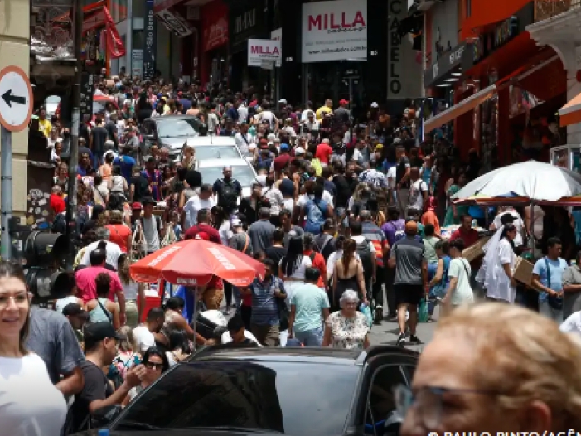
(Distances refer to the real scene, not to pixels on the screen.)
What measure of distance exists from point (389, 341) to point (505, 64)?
1503 centimetres

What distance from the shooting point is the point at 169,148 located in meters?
36.0

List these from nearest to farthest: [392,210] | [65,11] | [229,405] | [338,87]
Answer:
1. [229,405]
2. [65,11]
3. [392,210]
4. [338,87]

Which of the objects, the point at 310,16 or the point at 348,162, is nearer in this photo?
the point at 348,162

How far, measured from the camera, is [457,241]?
1847cm

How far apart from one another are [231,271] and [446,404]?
12.4m

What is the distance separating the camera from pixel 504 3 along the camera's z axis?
2982 cm

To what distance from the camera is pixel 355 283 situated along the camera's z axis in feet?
58.5

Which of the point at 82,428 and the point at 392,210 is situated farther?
the point at 392,210

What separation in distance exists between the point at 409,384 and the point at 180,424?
5.09ft

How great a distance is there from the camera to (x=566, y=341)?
7.88ft

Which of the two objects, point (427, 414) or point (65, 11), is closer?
point (427, 414)

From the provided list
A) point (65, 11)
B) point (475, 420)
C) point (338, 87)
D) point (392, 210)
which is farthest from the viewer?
point (338, 87)

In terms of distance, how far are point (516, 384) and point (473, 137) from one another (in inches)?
1381

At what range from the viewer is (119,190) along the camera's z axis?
2817 cm

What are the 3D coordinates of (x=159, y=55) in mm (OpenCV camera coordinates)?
(-7433, -9244, 76282)

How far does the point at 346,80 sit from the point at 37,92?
32936 mm

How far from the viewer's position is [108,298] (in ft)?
44.7

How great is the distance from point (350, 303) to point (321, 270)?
150 inches

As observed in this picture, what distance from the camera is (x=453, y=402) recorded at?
2318 millimetres

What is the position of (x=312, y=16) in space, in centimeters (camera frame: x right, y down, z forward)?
(86, -770, 5158)

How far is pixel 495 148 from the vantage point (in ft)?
106

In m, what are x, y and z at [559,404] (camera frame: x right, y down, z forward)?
(0.46, 0.32, 2.33)
